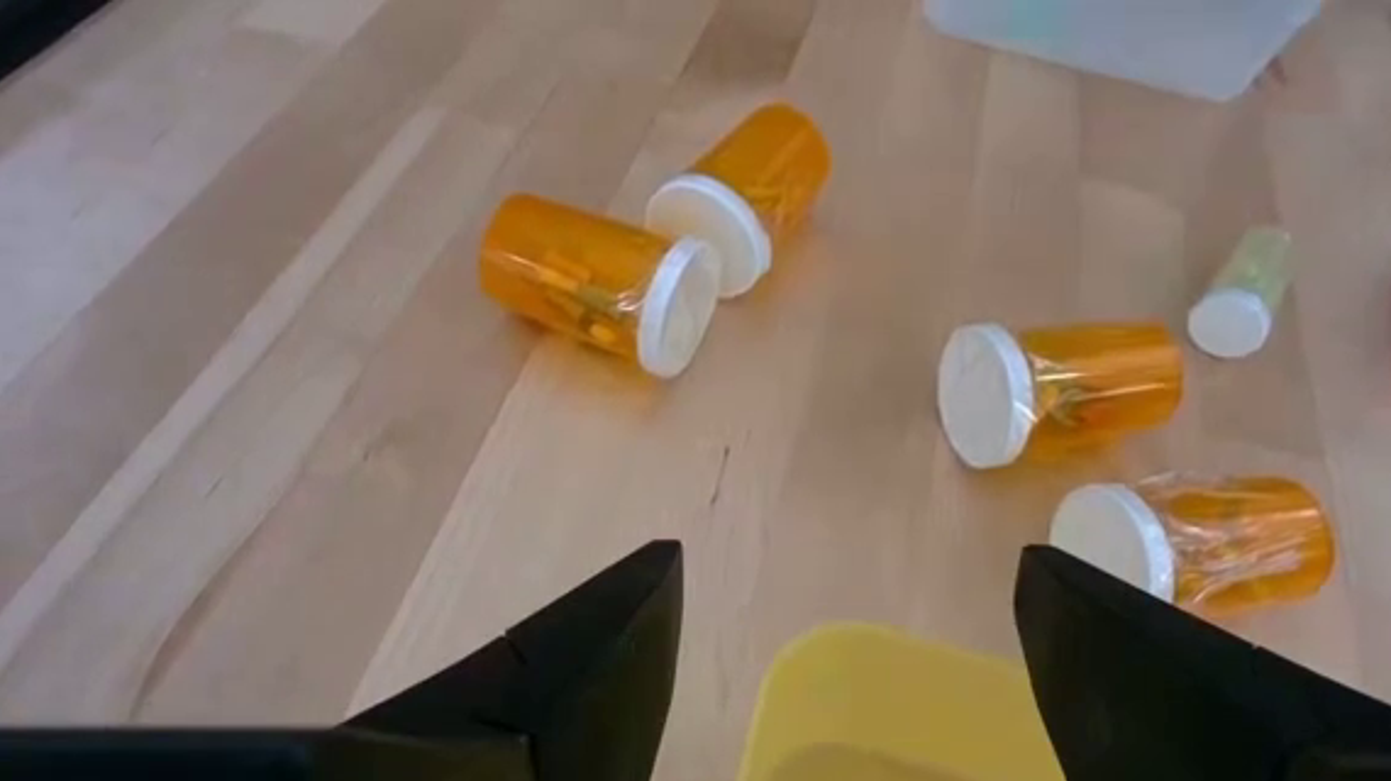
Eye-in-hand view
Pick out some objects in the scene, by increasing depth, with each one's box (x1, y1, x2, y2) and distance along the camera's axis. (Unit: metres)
clear plastic container: [1049, 473, 1335, 613], 0.214 m
clear plastic container: [937, 322, 1184, 469], 0.239 m
clear plastic container: [481, 195, 720, 378], 0.243 m
clear plastic container: [644, 105, 830, 298], 0.277 m
clear plastic container: [1188, 227, 1291, 359], 0.296 m

